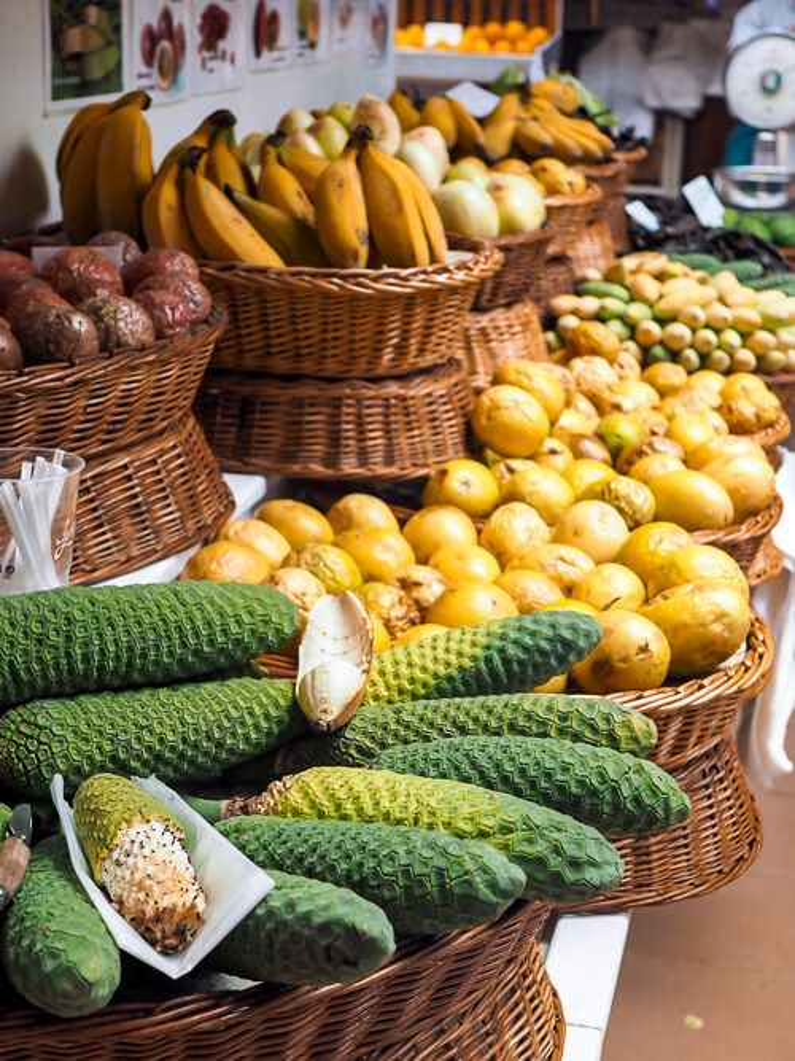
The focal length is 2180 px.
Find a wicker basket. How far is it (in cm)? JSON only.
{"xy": [345, 315], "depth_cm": 250.9}
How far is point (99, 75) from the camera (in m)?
2.83
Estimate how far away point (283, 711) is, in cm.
181.7
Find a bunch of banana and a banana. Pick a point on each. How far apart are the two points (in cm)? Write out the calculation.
Bunch of banana: pixel (105, 167), depth ≈ 256.0 cm
Banana: pixel (124, 167), depth ≈ 255.7 cm
Difference in the image plane ≈ 2.3 cm
Depth difference = 256.0 - 255.7 = 0.3 cm
Total distance = sqrt(difference in the image plane^2 + depth difference^2) = sqrt(2.3^2 + 0.3^2) = 2.3 cm
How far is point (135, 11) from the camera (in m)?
2.89
